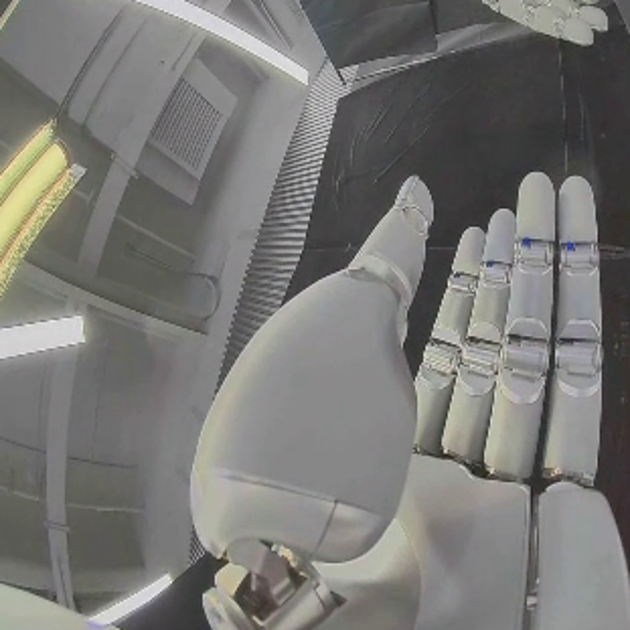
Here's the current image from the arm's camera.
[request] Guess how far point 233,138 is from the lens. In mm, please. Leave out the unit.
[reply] 2096
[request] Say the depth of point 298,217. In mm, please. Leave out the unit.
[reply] 1417
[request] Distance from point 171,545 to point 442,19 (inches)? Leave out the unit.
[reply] 103.7
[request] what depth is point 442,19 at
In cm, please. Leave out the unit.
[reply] 83.3
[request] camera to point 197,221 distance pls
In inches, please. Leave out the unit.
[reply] 79.7
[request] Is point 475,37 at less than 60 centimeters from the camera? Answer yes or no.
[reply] No
